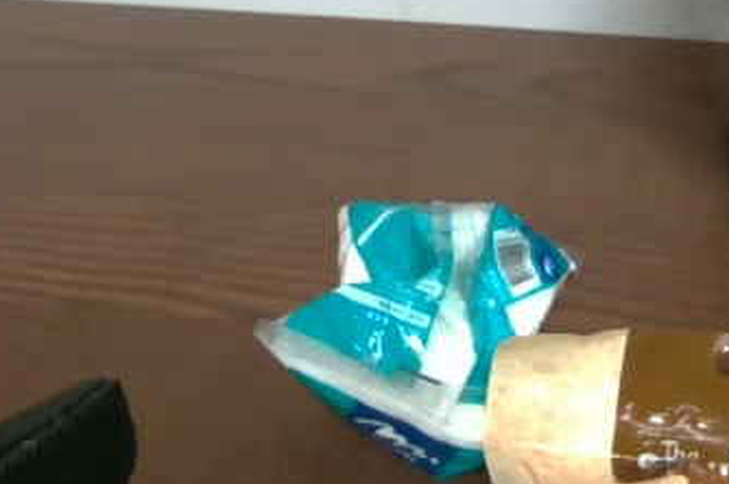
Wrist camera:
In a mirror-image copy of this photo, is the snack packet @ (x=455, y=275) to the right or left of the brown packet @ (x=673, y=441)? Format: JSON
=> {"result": "right"}
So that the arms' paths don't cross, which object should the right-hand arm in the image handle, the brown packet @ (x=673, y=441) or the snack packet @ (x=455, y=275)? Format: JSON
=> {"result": "the brown packet"}
